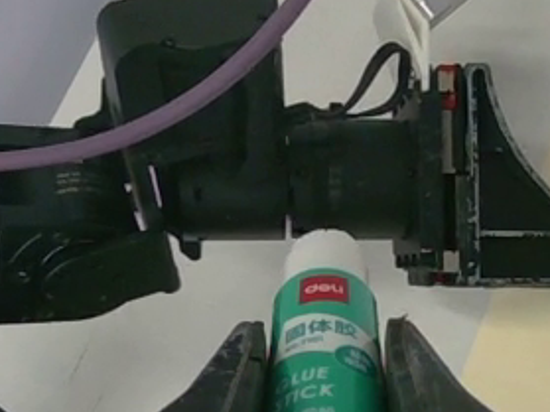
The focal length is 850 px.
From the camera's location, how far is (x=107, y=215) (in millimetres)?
353

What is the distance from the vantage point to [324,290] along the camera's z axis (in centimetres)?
14.8

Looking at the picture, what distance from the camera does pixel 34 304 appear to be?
1.171ft

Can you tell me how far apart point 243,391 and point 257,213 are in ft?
0.879

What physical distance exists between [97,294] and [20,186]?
5.5 centimetres

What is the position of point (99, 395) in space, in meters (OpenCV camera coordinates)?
(-0.127, 0.137, 0.614)

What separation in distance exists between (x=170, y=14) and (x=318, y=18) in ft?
1.055

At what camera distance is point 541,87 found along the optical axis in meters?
0.486

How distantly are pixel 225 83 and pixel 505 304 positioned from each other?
21.0cm

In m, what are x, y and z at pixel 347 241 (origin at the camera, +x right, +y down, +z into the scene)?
(0.015, 0.007, 0.173)

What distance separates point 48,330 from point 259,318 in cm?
21.8

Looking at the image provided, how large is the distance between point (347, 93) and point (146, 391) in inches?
9.74

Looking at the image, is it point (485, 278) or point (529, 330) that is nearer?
point (485, 278)

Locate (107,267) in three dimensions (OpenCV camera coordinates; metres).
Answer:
(-0.070, 0.026, 0.356)

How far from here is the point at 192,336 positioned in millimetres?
580

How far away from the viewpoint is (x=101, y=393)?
613 mm

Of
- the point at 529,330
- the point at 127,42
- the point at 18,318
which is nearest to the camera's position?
the point at 127,42

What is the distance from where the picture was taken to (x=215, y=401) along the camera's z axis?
0.102m

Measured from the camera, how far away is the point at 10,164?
344 millimetres

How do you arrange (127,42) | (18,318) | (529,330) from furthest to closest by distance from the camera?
(529,330) → (18,318) → (127,42)

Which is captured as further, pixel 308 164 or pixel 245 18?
pixel 308 164

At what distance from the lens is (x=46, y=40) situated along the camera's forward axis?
0.850 meters

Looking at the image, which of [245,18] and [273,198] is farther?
[273,198]
